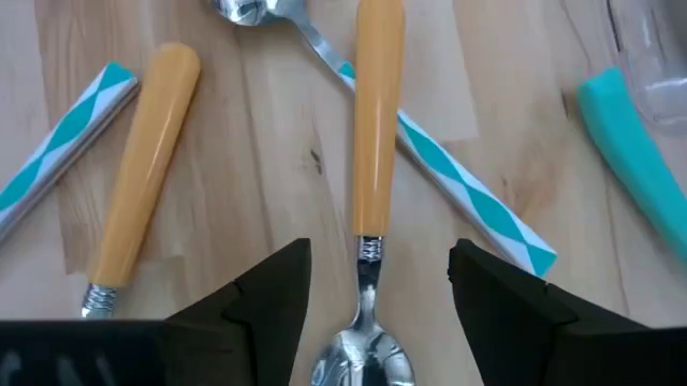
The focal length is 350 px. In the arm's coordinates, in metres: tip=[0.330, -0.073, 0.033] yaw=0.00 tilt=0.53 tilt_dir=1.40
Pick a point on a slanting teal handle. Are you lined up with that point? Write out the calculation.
Slanting teal handle: at (616, 129)
Spot straight below the gripper: (367, 254)
Gap right in the picture ~ 0.108 m
Gap up in the picture ~ 0.053 m
Picture right, in the arm's axes = (cos(yaw), sin(yaw)) = (cos(0.00), sin(0.00)) = (1.000, 0.000)
Picture up, in the arm's axes = (-sin(yaw), cos(yaw)) = (0.000, 1.000)
Move = gap right * picture right + gap up * picture up = 0.108 * (1.000, 0.000) + 0.053 * (0.000, 1.000) = (0.108, 0.053) m
New position = tip + move = (0.330, -0.073) + (0.108, 0.053) = (0.438, -0.020) m
Length of the move = sqrt(0.108**2 + 0.053**2) = 0.120 m
Lined up (within 0.02 m)? 0.120 >= 0.02, so no
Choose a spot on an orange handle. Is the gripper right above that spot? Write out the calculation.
Orange handle: at (173, 71)
Spot straight below the gripper: (367, 254)
Gap right in the picture ~ -0.078 m
Gap up in the picture ~ 0.071 m
Picture right, in the arm's axes = (cos(yaw), sin(yaw)) = (cos(0.00), sin(0.00)) = (1.000, 0.000)
Picture up, in the arm's axes = (-sin(yaw), cos(yaw)) = (0.000, 1.000)
Move = gap right * picture right + gap up * picture up = -0.078 * (1.000, 0.000) + 0.071 * (0.000, 1.000) = (-0.078, 0.071) m
New position = tip + move = (0.330, -0.073) + (-0.078, 0.071) = (0.252, -0.002) m
Length of the move = sqrt((-0.078)**2 + 0.071**2) = 0.105 m
Lined up (within 0.02 m)? 0.105 >= 0.02, so no
